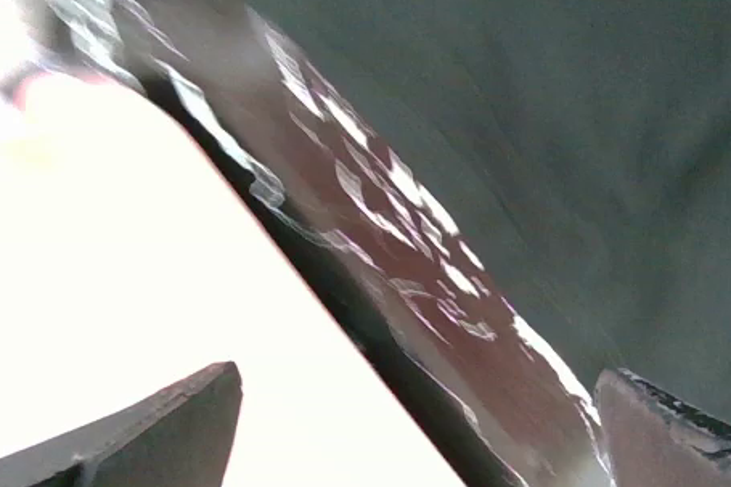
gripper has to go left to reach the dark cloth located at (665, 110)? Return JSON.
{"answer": false}
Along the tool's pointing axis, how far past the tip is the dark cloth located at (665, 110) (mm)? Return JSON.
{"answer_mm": 84}
